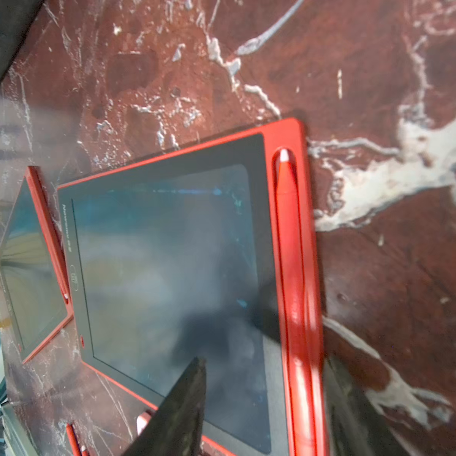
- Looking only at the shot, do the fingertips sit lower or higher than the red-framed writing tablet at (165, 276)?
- The fingertips are lower in the shot.
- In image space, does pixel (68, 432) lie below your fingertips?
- Yep.
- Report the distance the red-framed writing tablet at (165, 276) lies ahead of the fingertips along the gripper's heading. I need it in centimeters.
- 5.2 centimeters ahead.
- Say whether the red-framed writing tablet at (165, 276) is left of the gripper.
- yep
